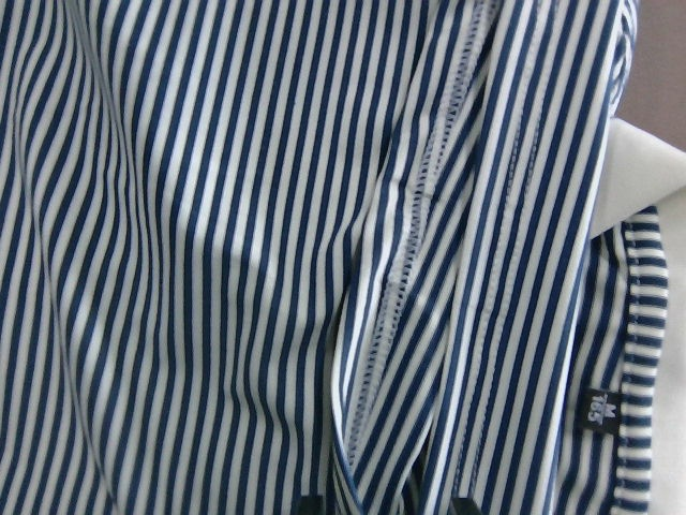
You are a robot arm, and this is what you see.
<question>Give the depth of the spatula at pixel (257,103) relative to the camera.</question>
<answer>This image doesn't seem to have a spatula in it.</answer>
<question>What is the true 3D distance from the spot at (304,53) to the hem ridge at pixel (402,268)?</question>
<answer>8.7 centimetres</answer>
